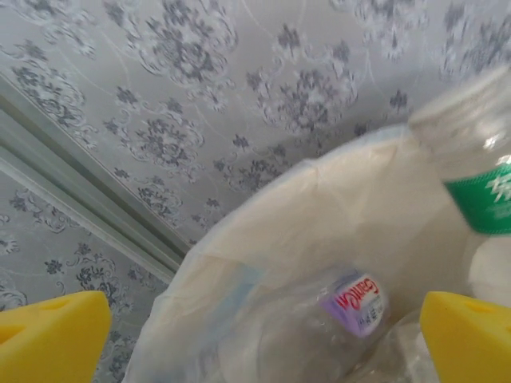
In the pointing direction, the distance still to close between the jaws and the white bag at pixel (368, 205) is 8.6 cm.
Relative to my fingers, the white bag is on my right.
